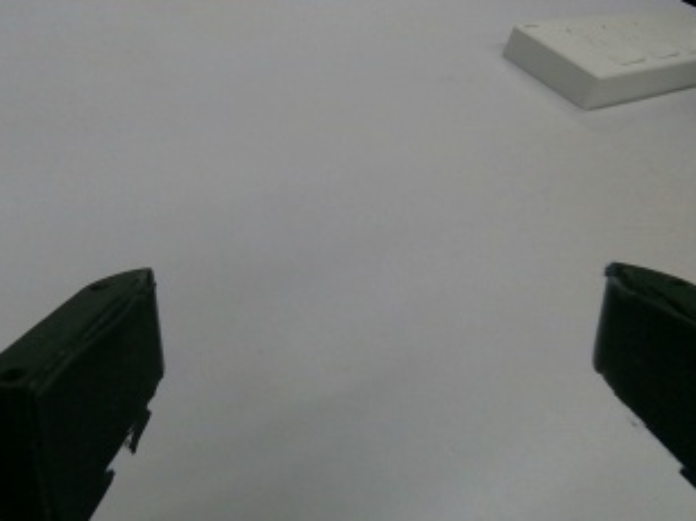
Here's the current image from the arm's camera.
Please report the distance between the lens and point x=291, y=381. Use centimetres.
~17.1 cm
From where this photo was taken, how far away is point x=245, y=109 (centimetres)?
~28.6 cm
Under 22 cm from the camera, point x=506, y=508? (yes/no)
Yes
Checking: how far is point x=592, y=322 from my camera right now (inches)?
~8.4 in
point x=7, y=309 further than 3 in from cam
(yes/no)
Yes
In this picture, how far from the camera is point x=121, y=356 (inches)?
~3.0 in
